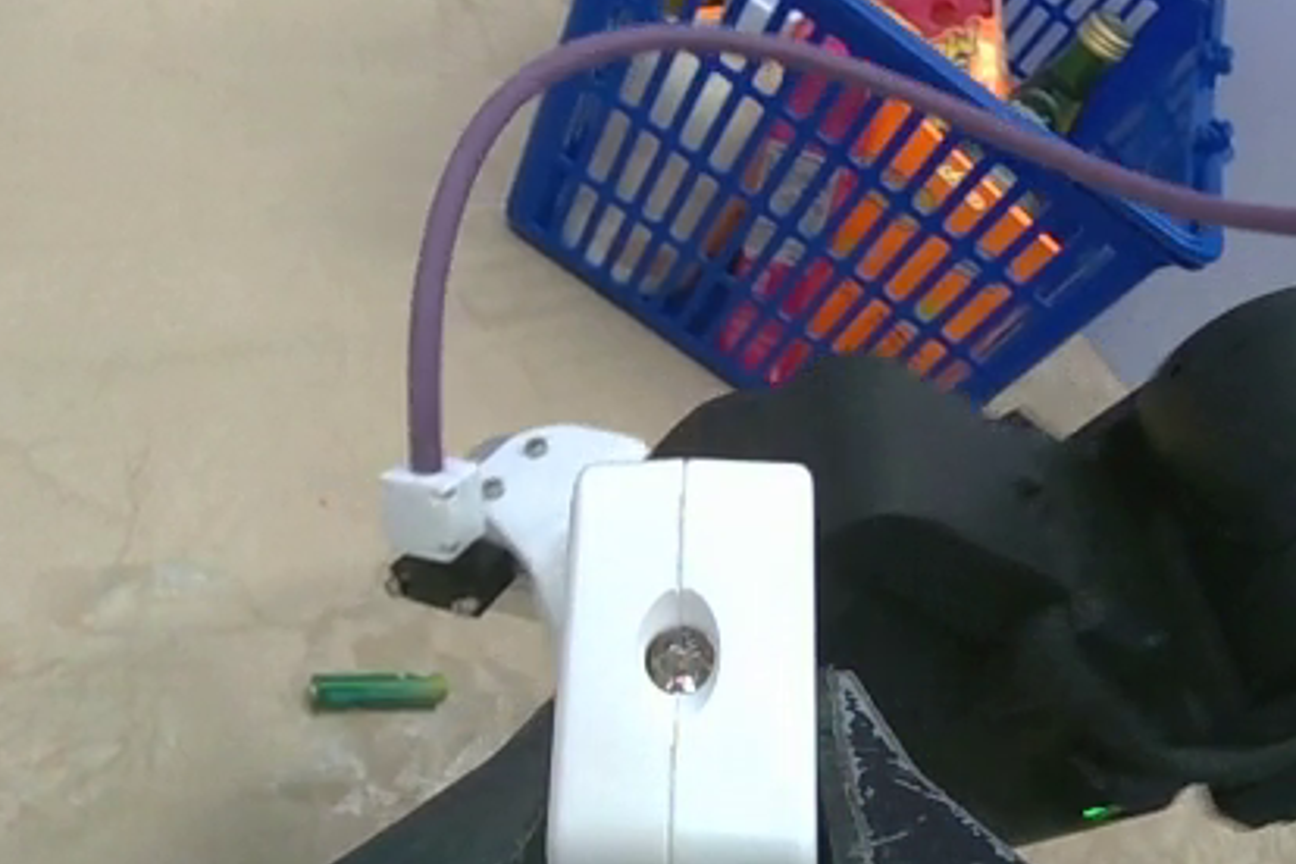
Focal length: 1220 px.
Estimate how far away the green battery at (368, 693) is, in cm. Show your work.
True size ~ 4.4 cm
Opposite edges: (308, 693), (446, 693)
Size in the image = 446 - 308 = 138 px
Depth = focal length * true size / size in the image = 1220 * 4.4 / 138 = 38.9 cm
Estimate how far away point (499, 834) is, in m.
0.091
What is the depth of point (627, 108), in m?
0.515
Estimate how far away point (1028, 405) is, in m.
0.746
